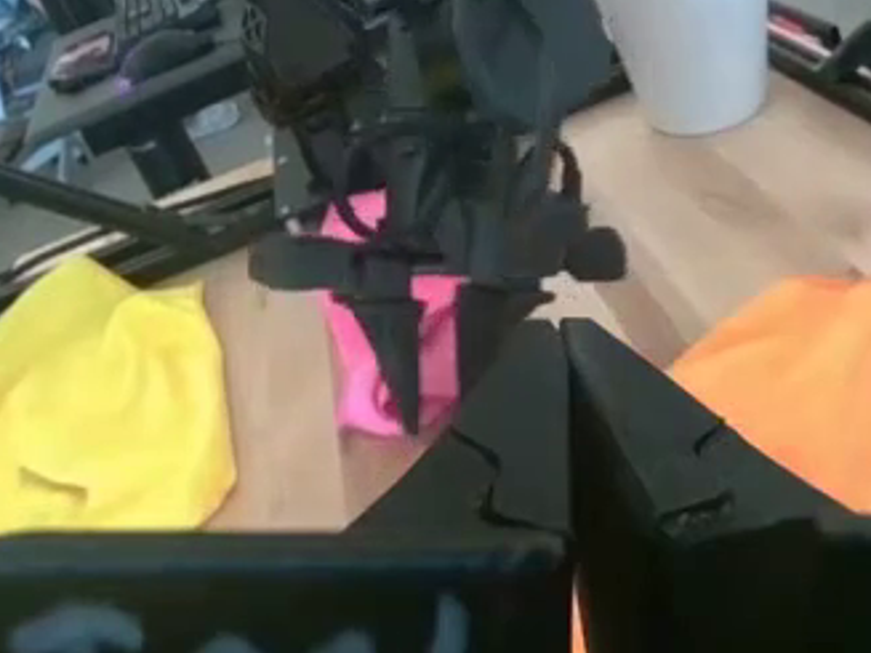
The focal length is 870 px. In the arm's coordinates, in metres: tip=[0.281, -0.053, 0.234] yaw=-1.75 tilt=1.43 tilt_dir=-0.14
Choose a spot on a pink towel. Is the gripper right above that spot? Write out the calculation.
Pink towel: at (358, 403)
Going straight down, the gripper lands: below the image
Error right in the image ≈ -0.143 m
Error up in the image ≈ 0.292 m
Image right, in the arm's axes = (cos(yaw), sin(yaw)) = (cos(-1.75), sin(-1.75)) = (-0.178, -0.984)
Image up, in the arm's axes = (-sin(yaw), cos(yaw)) = (0.984, -0.178)
Move = error right × image right + error up × image up = -0.143 × (-0.178, -0.984) + 0.292 × (0.984, -0.178) = (0.313, 0.089) m
Goal = tip + move = (0.281, -0.053) + (0.313, 0.089) = (0.594, 0.036) m
Distance to move = √(0.313² + 0.089²) = 0.325 m
Lined up (within 0.02 m)? 0.325 ≥ 0.02, so no
